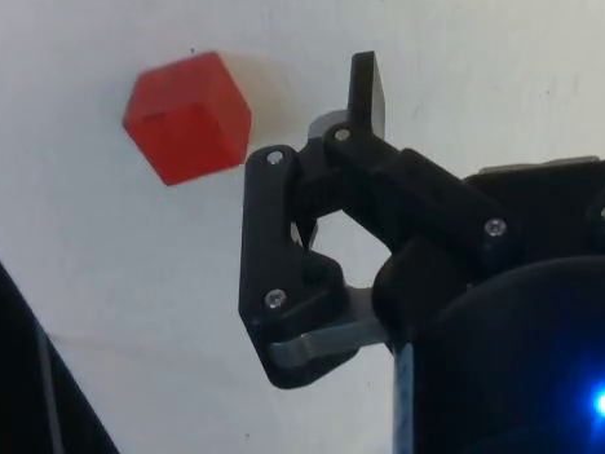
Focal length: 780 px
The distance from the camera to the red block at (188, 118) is 41.9 cm.
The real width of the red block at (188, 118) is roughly 7.0 cm.
